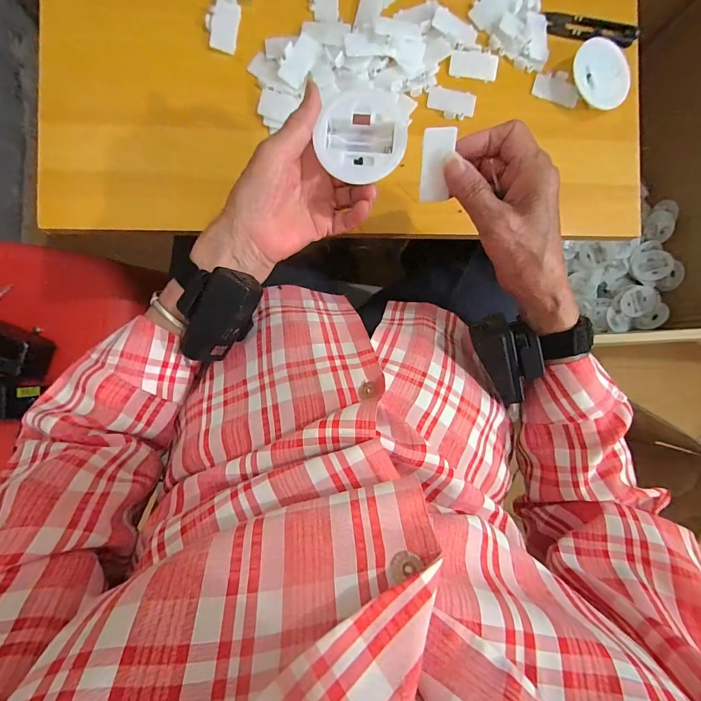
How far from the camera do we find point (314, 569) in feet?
0.488

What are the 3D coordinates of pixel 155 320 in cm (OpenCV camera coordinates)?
(-14.5, -2.2, 25.9)

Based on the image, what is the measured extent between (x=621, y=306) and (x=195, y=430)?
903mm

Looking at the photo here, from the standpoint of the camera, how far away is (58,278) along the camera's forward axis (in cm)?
51.4

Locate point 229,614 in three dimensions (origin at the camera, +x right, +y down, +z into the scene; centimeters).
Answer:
(-4.7, 10.3, 13.6)

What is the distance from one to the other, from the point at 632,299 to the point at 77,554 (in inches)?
38.96

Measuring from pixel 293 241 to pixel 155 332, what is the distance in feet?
0.410

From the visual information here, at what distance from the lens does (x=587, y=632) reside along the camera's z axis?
0.495 feet

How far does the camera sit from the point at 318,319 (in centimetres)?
29.6

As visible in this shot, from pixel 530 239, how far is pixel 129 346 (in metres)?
0.292

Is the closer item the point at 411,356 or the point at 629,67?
the point at 411,356

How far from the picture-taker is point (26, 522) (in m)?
0.177

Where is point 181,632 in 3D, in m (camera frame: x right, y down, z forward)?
(-0.062, 0.104, 0.128)

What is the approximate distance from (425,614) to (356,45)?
439 millimetres

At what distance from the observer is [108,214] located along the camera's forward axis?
33.3 cm

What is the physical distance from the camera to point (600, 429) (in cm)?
26.0

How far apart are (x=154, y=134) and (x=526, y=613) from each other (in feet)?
1.504

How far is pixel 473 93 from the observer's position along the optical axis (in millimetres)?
349

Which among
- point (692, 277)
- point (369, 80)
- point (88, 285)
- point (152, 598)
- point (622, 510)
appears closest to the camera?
point (152, 598)

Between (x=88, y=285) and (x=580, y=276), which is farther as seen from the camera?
(x=580, y=276)

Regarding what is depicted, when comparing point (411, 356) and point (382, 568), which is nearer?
point (382, 568)

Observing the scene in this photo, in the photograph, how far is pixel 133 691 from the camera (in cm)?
11.3

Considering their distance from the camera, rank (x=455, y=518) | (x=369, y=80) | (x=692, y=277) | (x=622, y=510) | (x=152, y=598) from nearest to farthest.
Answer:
(x=152, y=598), (x=455, y=518), (x=622, y=510), (x=369, y=80), (x=692, y=277)
